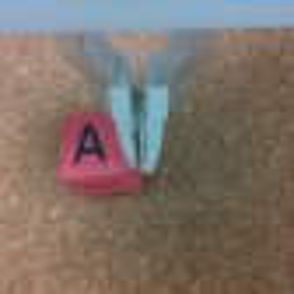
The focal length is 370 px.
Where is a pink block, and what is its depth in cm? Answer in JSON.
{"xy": [92, 162], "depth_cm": 17.2}
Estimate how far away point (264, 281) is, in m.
0.188
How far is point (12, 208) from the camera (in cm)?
21.1
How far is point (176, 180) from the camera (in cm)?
21.1
